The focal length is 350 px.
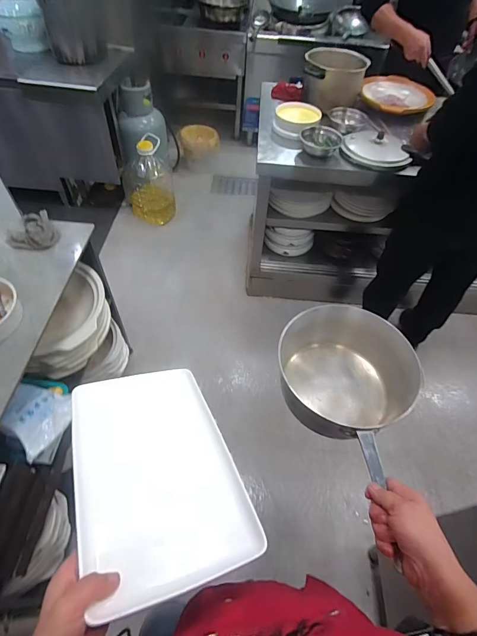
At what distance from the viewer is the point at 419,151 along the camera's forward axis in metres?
1.260

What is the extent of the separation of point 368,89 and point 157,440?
2.005m

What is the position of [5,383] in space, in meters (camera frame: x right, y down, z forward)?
(-0.521, 0.146, 0.771)

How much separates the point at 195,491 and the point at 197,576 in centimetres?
9.5

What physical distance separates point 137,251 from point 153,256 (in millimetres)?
123

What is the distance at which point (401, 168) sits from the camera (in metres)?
1.380

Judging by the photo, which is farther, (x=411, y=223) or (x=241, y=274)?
(x=241, y=274)

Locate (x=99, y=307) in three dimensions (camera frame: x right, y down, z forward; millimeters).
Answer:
(-474, -36, 1183)

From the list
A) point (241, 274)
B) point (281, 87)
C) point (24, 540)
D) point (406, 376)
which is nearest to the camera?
point (406, 376)

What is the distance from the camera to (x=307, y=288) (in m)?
1.966

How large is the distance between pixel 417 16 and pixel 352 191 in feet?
2.819

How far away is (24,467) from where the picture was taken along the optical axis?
82.5 centimetres

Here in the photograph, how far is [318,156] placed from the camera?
4.631 ft

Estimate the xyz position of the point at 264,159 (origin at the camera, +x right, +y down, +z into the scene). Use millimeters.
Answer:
(106, -636, 1390)

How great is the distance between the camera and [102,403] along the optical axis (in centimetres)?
54.4

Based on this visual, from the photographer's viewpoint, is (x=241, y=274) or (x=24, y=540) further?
(x=241, y=274)

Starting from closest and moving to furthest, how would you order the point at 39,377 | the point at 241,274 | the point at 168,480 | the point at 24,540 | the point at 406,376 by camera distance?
the point at 168,480 < the point at 406,376 < the point at 24,540 < the point at 39,377 < the point at 241,274

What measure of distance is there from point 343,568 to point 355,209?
1501 millimetres

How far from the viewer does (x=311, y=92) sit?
62.74 inches

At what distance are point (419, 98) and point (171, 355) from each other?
5.782 ft

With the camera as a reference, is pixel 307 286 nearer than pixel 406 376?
No

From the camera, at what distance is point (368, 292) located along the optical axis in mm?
1654

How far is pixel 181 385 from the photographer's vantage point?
1.943 feet
